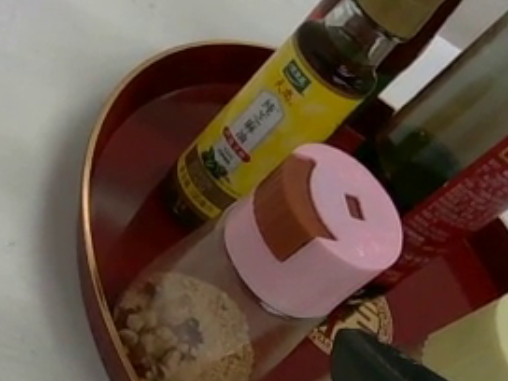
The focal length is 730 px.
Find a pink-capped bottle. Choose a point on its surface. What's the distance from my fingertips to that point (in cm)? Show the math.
Where the fingertips would meet: at (140, 345), depth ≈ 14.9 cm
Pink-capped bottle: at (221, 309), depth ≈ 24.4 cm
Ahead = object depth − fingertip depth = 24.4 − 14.9 = 9.5 cm
Right of the fingertips ≈ 2.4 cm
Down from the fingertips ≈ -0.2 cm
Distance = √(ahead² + right² + down²) = √(9.5² + 2.4² + (-0.2)²) = 9.8 cm
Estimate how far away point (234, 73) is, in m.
0.411
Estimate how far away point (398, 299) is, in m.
0.395
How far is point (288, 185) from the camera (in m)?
0.219
